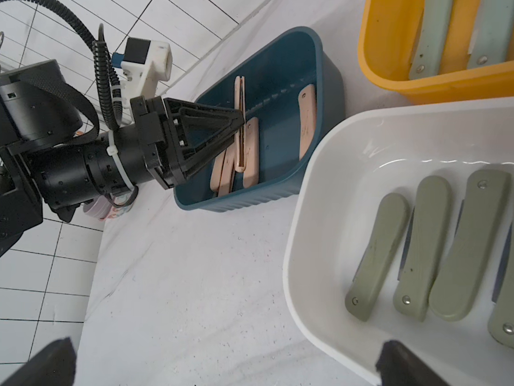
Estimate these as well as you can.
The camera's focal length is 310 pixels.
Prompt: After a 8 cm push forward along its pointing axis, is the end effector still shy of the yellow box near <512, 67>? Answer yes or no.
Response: Yes

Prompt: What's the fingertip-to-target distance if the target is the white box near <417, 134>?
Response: 20.9 cm

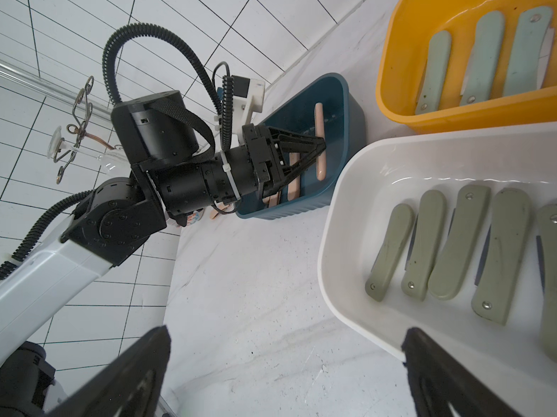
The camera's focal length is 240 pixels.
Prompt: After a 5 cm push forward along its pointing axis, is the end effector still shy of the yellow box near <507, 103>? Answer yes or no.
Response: Yes

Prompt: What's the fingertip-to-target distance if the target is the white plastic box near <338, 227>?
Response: 17.6 cm

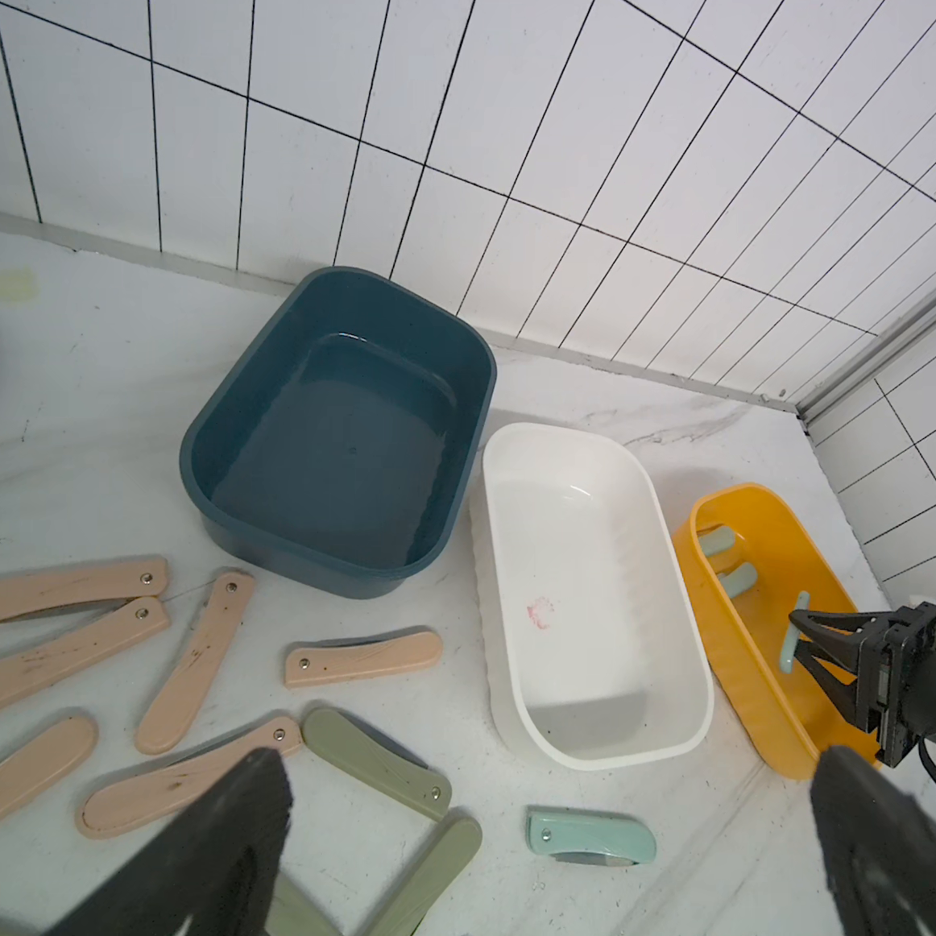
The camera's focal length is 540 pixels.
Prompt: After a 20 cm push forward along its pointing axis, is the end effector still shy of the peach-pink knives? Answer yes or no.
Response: No

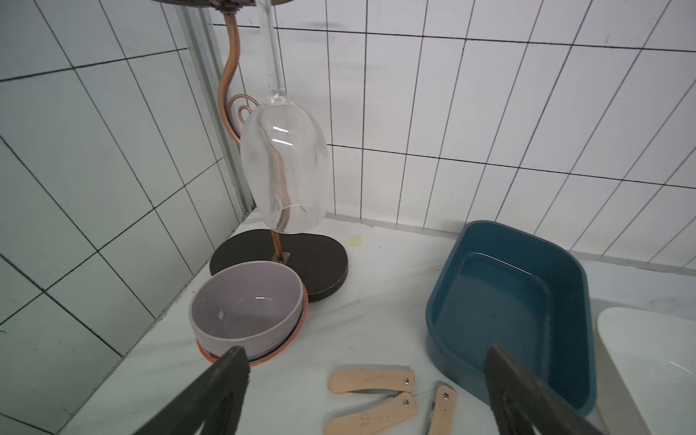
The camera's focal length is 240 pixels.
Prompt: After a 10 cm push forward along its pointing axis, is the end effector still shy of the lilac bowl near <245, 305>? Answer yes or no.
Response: Yes

